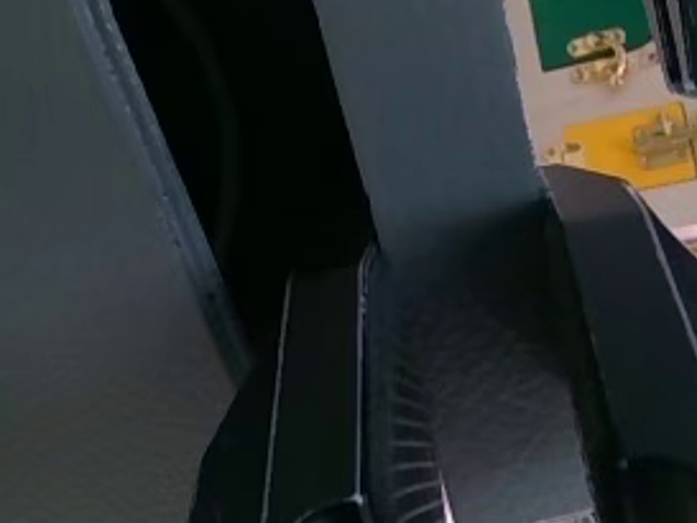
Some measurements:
distance from the spot at pixel <21, 309> to the lid at <425, 105> - 0.04 metres
dist the spot at pixel <223, 427> to the spot at pixel <312, 478> - 0.01 metres
the spot at pixel <478, 383>/the spot at pixel <312, 478> farther from lens - The spot at pixel <478, 383>
